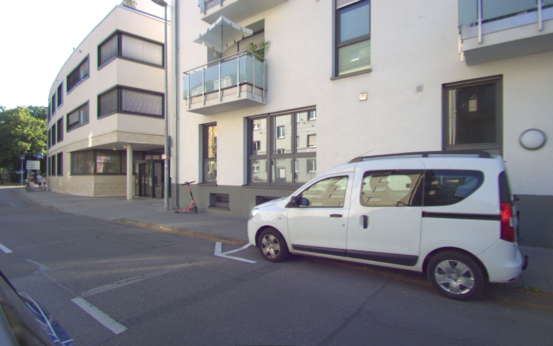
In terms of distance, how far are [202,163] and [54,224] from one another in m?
5.17

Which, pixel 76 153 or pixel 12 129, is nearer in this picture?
pixel 76 153

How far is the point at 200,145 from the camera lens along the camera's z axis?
456 inches

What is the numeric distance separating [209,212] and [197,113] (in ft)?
13.4

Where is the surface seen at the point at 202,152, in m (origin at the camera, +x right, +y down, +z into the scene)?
(-2.83, -0.77, 11.66)

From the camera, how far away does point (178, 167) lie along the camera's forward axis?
12306 millimetres

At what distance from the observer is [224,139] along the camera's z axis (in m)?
10.6

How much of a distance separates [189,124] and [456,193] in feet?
33.8

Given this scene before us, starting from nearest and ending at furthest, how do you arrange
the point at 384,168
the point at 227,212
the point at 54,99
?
the point at 384,168 → the point at 227,212 → the point at 54,99

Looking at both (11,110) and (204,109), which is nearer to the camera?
(204,109)

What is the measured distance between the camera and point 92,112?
18644 millimetres

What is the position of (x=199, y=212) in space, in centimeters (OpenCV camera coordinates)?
(-247, 136, 982)

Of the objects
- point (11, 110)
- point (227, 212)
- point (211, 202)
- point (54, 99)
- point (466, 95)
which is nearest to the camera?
point (466, 95)

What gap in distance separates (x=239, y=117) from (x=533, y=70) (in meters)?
7.72

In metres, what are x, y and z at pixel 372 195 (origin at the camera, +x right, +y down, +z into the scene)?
(1.44, 0.33, 4.12)

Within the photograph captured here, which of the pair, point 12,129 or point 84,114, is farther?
point 12,129

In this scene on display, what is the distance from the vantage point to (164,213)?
32.5 feet

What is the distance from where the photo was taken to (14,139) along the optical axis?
5778 centimetres

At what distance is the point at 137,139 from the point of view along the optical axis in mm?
17082

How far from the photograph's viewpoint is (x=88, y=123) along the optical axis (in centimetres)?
1918

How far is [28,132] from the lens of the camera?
6074cm

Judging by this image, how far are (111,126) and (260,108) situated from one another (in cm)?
1134

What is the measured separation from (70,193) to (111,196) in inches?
242
